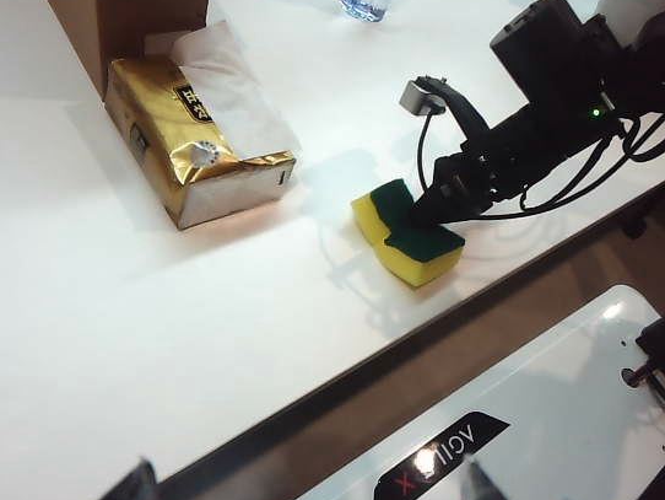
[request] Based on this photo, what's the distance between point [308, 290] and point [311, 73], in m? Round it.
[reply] Around 0.27 meters
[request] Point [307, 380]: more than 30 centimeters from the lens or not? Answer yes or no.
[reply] Yes
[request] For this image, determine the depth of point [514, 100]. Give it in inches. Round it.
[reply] Around 28 inches
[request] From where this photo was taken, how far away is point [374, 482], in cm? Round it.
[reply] Around 40 centimeters
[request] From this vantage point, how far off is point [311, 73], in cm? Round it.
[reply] Around 61 centimeters
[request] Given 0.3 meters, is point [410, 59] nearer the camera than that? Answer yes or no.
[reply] No
